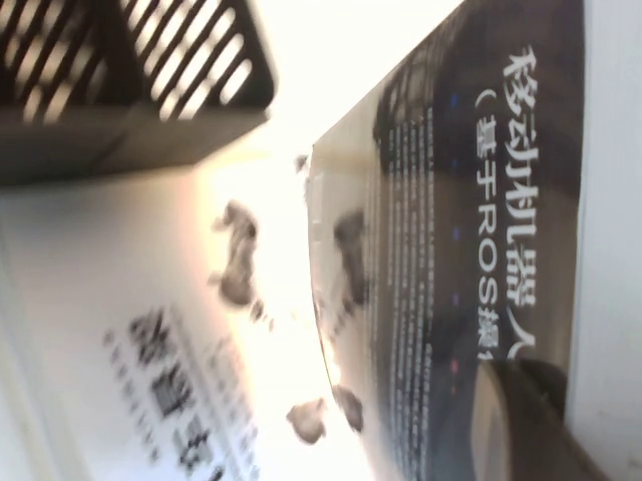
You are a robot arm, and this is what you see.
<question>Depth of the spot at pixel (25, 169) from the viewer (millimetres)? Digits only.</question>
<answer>243</answer>
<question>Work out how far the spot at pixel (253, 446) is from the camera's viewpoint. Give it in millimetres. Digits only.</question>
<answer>318</answer>
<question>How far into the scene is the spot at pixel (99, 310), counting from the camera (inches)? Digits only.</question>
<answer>10.6</answer>
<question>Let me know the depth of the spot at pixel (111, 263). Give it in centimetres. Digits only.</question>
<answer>28.3</answer>
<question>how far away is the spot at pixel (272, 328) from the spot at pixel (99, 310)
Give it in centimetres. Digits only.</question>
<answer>11.2</answer>
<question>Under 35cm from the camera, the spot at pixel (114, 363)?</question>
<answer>yes</answer>
